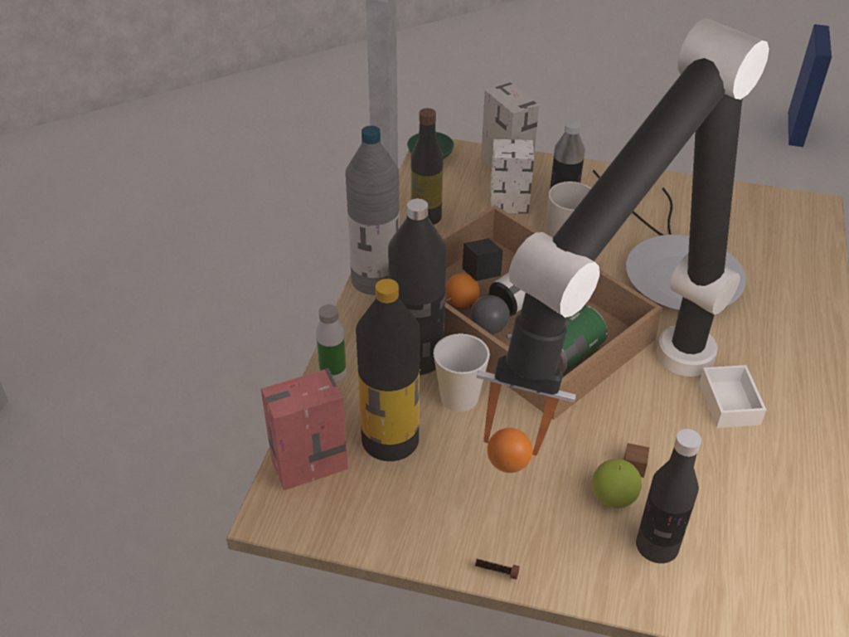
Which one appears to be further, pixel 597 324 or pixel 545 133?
pixel 545 133

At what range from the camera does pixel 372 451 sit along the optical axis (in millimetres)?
1496

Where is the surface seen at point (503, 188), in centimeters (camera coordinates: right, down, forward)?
(15.1, -24.7, 190.5)

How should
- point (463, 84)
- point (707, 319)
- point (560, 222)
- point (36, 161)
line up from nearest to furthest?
point (707, 319) < point (560, 222) < point (36, 161) < point (463, 84)

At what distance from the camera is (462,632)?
7.321 ft

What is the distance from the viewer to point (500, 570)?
1352 mm

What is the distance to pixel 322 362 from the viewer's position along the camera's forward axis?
159.4 centimetres

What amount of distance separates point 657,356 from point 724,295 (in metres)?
0.18

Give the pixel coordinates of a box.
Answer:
(511,175)

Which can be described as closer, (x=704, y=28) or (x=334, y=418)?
(x=704, y=28)

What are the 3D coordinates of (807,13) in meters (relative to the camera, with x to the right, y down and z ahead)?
(1.687, -1.341, 4.409)

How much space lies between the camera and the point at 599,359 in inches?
61.62

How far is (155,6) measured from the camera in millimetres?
3654

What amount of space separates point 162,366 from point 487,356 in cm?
154.3

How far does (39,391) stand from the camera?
2746 millimetres

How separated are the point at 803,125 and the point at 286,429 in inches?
111.27

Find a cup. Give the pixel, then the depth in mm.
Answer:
(460, 359), 1582 mm

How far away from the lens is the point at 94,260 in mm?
3148

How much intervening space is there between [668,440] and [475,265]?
431 mm
